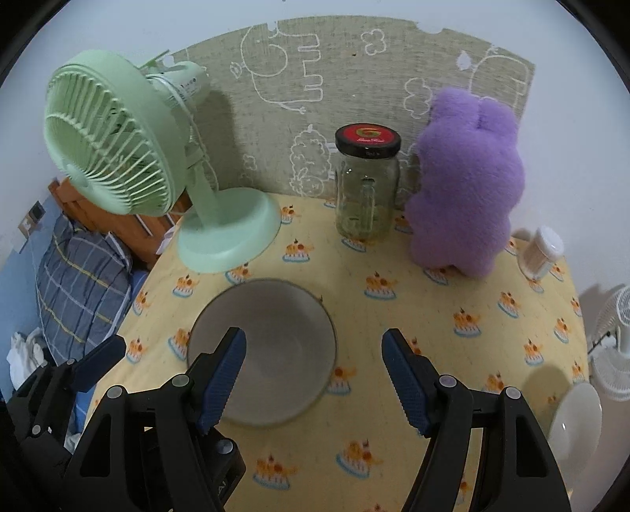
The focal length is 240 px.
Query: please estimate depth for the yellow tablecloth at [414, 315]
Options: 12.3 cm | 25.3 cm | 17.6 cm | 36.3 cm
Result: 25.3 cm
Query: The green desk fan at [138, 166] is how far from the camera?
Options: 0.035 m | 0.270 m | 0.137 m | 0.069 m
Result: 0.137 m
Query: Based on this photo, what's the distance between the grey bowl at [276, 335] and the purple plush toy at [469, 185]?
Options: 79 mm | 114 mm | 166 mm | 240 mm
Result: 240 mm
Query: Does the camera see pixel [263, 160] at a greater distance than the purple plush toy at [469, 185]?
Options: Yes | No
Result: Yes
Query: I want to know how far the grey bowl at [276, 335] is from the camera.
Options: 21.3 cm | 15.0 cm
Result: 21.3 cm
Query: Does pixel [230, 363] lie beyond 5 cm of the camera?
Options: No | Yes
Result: Yes
